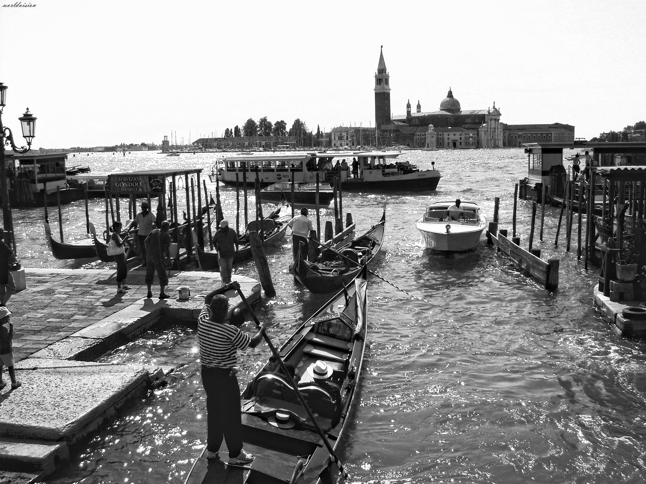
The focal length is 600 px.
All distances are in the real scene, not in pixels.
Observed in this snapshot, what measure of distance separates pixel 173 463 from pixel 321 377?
1.72 m

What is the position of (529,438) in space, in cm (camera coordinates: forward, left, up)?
(659, -228, -218)

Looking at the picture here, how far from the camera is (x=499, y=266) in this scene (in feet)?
50.8

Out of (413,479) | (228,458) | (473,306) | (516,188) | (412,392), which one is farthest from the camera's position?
(516,188)

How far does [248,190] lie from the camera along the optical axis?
1709 inches

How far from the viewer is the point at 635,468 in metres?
5.93

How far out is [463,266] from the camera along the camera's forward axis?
15.7m

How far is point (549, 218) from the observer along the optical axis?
2609 centimetres

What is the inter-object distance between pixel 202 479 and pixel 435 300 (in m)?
8.46

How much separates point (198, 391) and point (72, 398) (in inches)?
64.0

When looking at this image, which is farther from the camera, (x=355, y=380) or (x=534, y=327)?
(x=534, y=327)

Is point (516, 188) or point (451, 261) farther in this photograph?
point (516, 188)

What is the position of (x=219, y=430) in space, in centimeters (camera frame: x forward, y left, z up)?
(487, 85, -155)

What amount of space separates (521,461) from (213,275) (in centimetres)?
739

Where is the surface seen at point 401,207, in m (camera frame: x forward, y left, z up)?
(32.28, -4.24, 1.88)

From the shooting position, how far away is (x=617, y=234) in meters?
10.2

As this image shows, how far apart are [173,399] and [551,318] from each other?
23.1ft

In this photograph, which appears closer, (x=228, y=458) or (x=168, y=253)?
(x=228, y=458)

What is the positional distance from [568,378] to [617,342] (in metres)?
1.62

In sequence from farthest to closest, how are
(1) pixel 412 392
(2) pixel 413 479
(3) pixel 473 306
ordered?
(3) pixel 473 306 → (1) pixel 412 392 → (2) pixel 413 479

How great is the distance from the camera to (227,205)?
38719 millimetres

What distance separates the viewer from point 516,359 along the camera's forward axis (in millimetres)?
8914

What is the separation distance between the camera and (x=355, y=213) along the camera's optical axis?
100 ft
